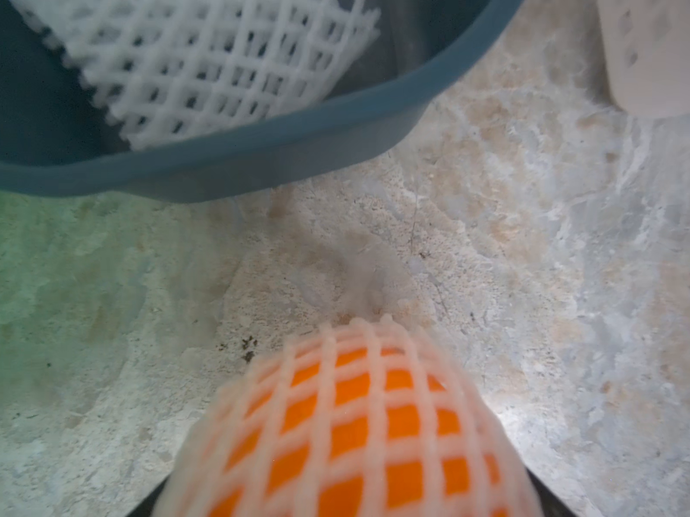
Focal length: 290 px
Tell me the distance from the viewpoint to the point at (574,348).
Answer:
Around 0.121 m.
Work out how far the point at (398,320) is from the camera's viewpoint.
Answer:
Around 0.124 m.
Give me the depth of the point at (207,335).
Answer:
It's roughly 0.128 m from the lens.
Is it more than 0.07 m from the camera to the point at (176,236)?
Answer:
Yes
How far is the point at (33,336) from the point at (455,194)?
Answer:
My estimate is 0.195 m.
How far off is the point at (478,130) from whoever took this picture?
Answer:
About 0.122 m from the camera.
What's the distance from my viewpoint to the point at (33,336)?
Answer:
Looks like 0.131 m.
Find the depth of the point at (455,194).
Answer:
0.123 m.
